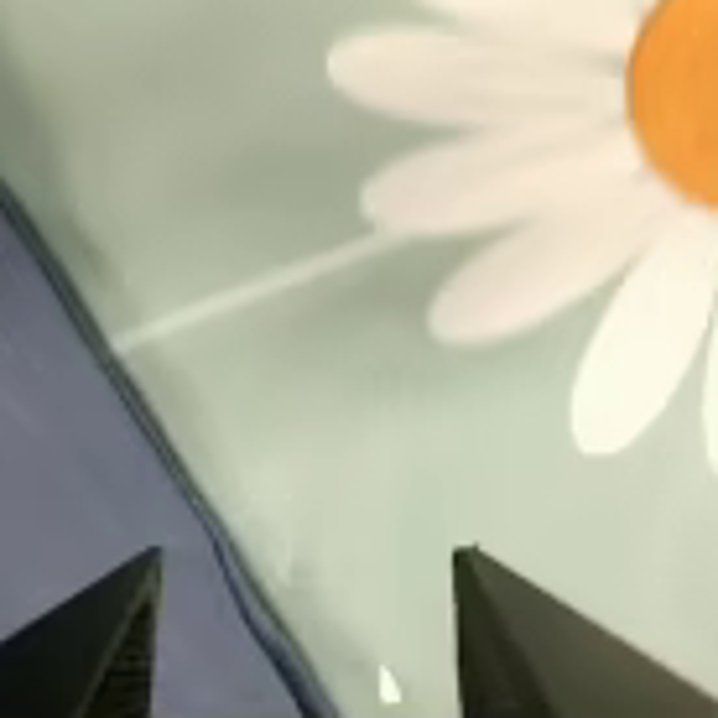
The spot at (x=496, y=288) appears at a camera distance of 8 inches.
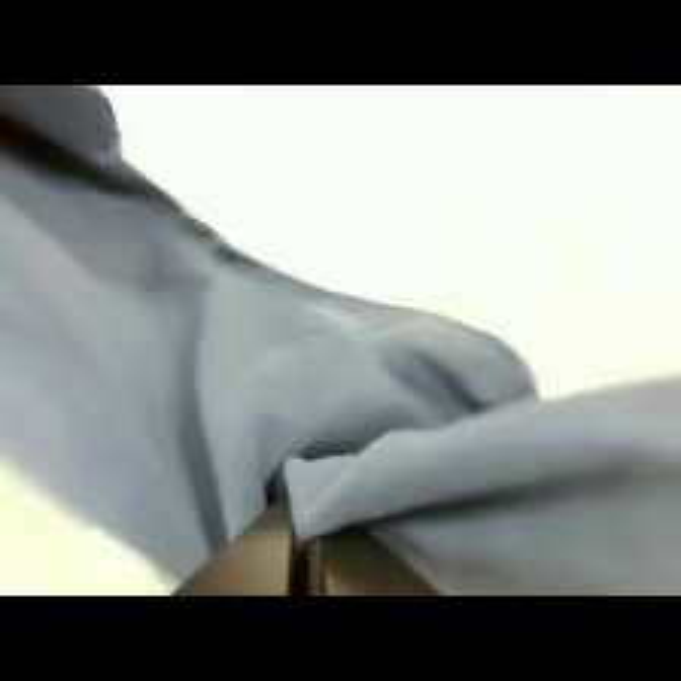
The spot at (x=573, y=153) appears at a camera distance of 22 inches.
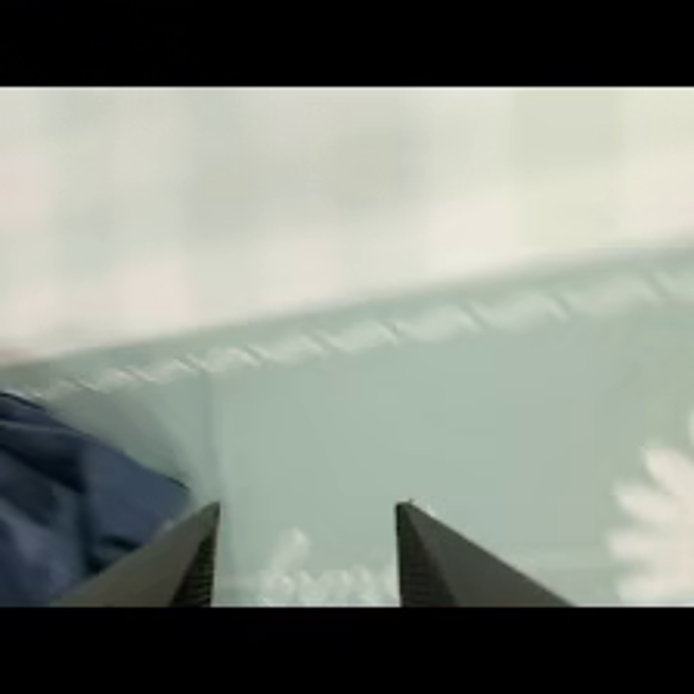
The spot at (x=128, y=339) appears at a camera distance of 15 inches.
